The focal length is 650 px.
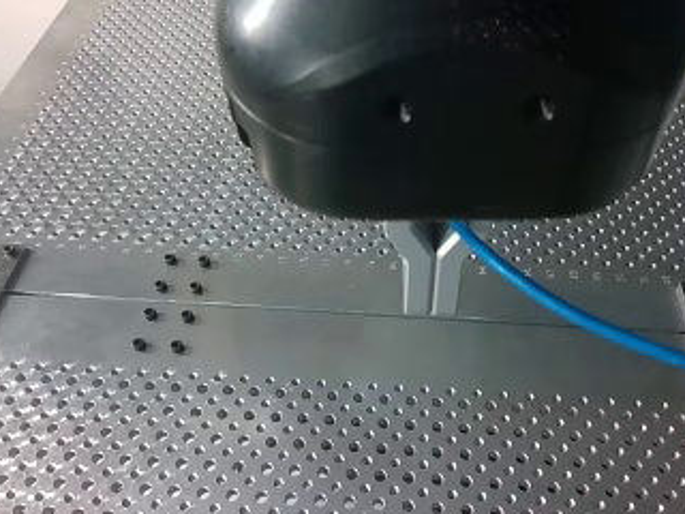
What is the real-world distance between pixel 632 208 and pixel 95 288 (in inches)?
19.54

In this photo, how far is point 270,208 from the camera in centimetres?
62.8

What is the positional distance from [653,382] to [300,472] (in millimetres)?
278

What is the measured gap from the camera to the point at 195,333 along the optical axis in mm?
536

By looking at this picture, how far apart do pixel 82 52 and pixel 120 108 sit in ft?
0.43

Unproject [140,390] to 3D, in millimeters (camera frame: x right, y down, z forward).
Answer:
(-153, 102, 502)

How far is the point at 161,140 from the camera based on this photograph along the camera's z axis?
0.70m

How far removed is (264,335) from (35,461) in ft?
0.60

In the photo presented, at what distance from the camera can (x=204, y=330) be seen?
53.6cm

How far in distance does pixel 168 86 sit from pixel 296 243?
0.952 feet

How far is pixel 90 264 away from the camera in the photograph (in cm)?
58.7

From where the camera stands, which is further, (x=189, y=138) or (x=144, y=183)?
(x=189, y=138)

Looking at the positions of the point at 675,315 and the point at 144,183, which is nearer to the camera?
the point at 675,315

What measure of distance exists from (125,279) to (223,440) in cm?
18.3

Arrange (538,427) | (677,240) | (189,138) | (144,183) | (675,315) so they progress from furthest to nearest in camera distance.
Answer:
(189,138) > (144,183) > (677,240) > (675,315) > (538,427)

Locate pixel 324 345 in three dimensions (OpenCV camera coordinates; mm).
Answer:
(-15, 72, 523)

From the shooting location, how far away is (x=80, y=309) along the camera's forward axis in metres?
0.56

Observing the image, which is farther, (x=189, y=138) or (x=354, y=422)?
(x=189, y=138)

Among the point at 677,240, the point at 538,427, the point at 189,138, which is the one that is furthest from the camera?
the point at 189,138

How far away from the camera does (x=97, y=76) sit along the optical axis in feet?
2.56

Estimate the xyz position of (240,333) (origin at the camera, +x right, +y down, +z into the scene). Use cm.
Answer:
(-8.3, 6.2, 53.4)

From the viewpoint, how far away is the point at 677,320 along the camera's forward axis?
1.728 ft

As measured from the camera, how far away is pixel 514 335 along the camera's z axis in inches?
20.58
